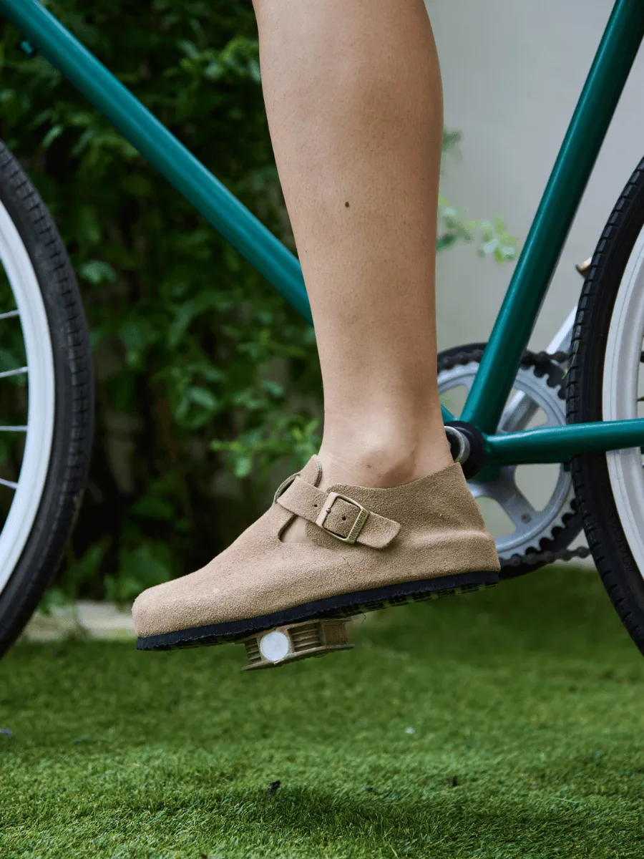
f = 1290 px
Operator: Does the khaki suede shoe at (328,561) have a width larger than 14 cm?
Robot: no
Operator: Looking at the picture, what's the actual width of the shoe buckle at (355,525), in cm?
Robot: 2.9 cm
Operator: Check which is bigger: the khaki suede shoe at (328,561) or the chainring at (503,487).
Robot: the khaki suede shoe
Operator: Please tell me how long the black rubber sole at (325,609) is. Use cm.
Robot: 25.5 cm
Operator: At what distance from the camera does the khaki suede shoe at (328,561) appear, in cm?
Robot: 88.5 cm
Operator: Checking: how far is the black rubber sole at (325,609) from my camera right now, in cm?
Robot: 88.3 cm
